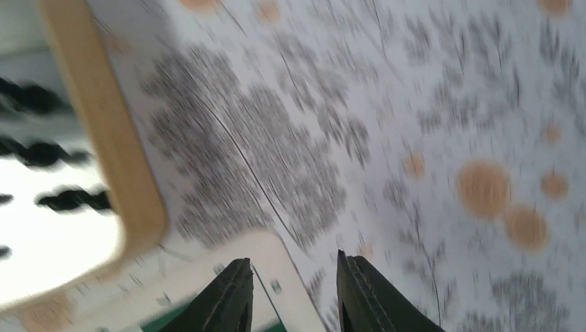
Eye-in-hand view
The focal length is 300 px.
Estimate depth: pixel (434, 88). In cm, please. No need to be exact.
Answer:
approximately 21 cm
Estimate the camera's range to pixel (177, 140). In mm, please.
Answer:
approximately 187 mm
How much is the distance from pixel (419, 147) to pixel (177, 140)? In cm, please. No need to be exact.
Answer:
approximately 16 cm
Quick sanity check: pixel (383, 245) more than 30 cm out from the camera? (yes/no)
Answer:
no
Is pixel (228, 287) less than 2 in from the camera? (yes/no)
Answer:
no
